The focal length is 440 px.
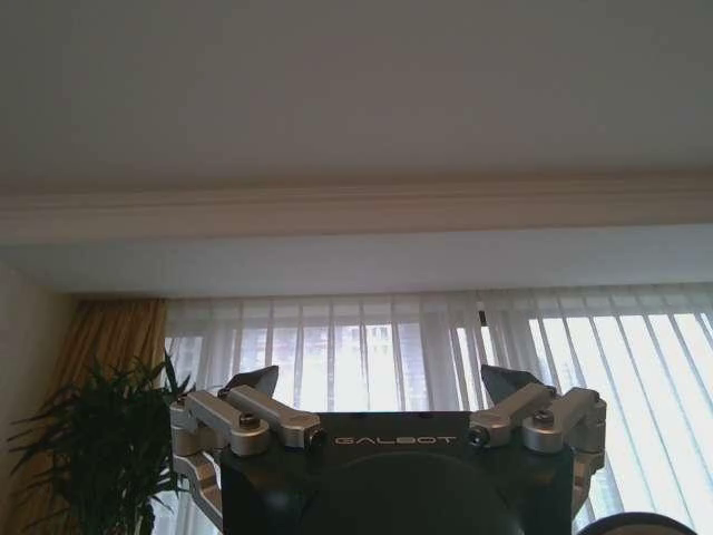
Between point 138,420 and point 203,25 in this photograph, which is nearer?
point 203,25

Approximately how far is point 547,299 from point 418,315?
864 millimetres

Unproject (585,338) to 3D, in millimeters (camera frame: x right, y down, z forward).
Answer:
(1407, 412, 2707)

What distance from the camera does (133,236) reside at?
75.94 inches

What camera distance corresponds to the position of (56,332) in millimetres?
2386

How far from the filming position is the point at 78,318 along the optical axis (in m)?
2.522

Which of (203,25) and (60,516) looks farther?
(60,516)

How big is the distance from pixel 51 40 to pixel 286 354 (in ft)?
5.962

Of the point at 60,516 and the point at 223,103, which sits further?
the point at 60,516

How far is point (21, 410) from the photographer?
213.7 cm

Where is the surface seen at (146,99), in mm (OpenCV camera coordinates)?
(-745, -605, 1532)

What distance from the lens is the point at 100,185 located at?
6.373ft

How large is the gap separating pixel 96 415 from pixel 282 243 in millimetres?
988

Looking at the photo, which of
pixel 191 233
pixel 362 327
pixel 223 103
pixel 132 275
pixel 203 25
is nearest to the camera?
pixel 203 25

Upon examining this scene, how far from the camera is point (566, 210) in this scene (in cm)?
200.7

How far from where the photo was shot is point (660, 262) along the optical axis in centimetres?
236.2

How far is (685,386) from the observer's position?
8.365ft

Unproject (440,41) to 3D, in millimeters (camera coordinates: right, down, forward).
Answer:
(261, -731, 1388)

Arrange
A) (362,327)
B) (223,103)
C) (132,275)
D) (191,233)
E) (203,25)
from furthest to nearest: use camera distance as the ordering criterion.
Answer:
(362,327), (132,275), (191,233), (223,103), (203,25)

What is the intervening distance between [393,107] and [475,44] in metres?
0.352

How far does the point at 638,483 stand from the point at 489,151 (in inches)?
75.59

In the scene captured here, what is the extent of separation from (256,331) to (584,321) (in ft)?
6.727

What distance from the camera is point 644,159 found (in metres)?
1.965
